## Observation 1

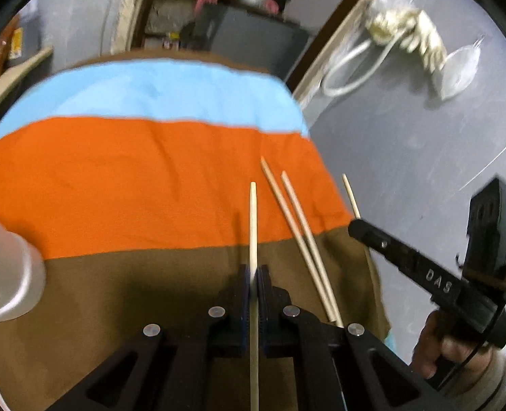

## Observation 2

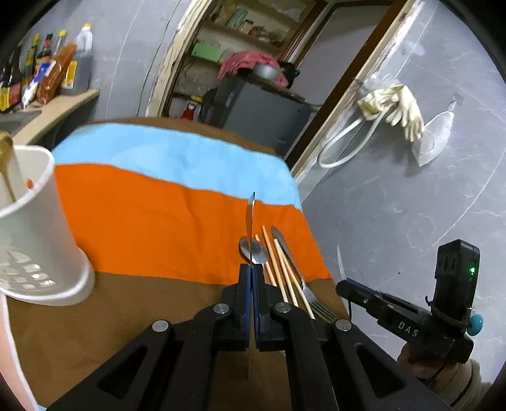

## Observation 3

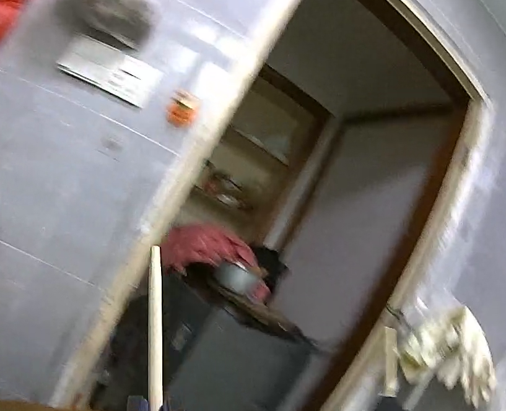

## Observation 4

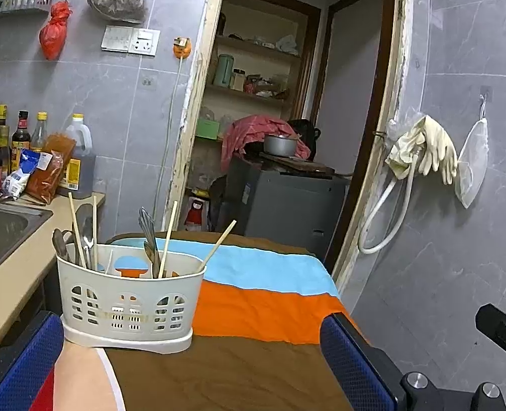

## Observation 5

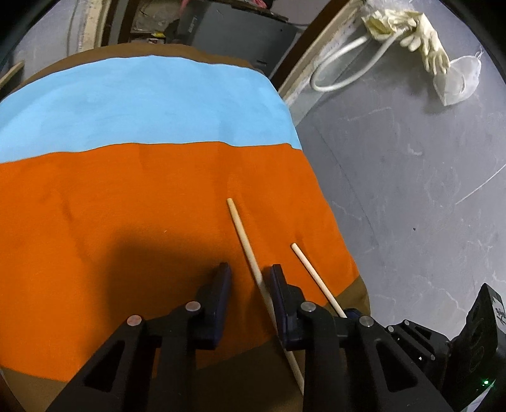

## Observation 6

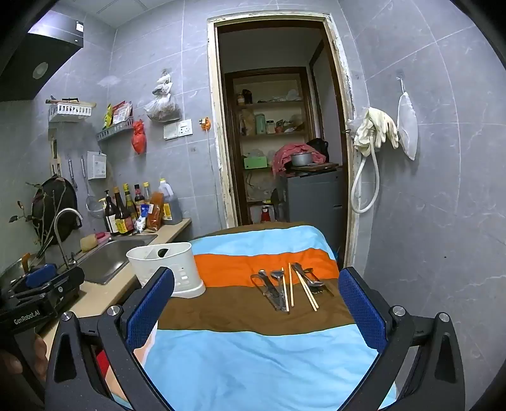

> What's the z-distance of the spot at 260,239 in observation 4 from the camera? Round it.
81 centimeters, roughly.
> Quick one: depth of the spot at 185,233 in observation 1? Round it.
The spot at 185,233 in observation 1 sits about 15 centimeters away.
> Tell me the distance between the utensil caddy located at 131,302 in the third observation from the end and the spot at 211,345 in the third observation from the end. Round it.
It comes to 15 centimeters.
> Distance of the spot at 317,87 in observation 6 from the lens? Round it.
I'd estimate 174 centimeters.
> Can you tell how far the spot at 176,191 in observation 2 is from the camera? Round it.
The camera is 27 centimeters from the spot at 176,191 in observation 2.
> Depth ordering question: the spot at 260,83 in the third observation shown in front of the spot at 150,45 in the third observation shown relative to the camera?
no
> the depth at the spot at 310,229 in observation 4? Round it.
Roughly 158 centimeters.
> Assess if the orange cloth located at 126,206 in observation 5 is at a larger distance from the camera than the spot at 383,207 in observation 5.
no
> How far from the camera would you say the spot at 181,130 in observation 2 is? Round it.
That's 36 centimeters.
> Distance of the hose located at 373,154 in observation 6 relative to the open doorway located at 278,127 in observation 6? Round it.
Roughly 159 centimeters in a straight line.
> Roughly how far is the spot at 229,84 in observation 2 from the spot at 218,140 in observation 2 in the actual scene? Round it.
About 95 centimeters.
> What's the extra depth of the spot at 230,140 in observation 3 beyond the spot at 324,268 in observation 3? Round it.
That's about 52 centimeters.
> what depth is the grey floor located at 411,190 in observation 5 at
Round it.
43 centimeters.
